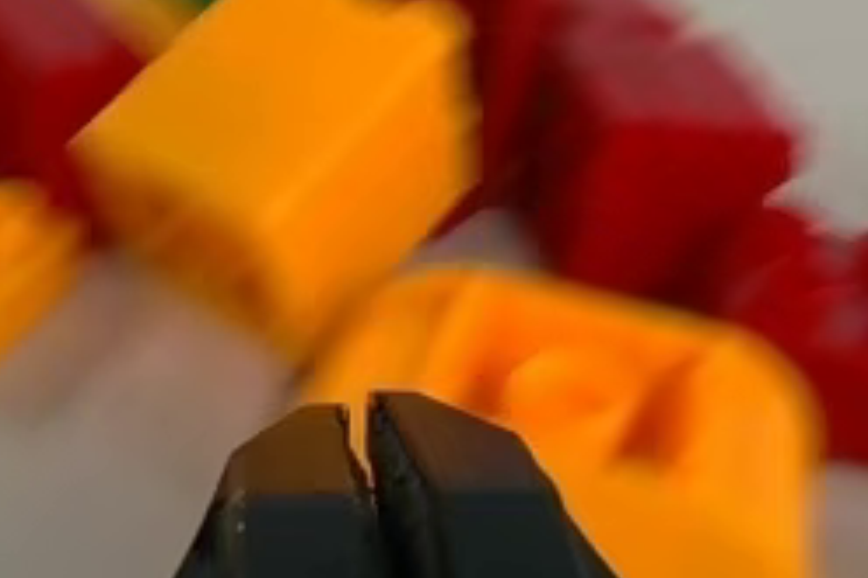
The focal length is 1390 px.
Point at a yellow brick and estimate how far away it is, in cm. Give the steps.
Pixel: (295, 145)
Endpoints: (166, 271), (436, 1)
Size in pixels = √((436 − 166)² + (271 − 1)²) = 382 px
Real size ≈ 4.9 cm
Distance from the camera = focal length × real size / size in pixels = 1390 × 4.9 / 382 = 17.8 cm
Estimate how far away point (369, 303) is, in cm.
17.2
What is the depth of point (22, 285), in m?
0.179
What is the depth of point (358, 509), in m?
0.074
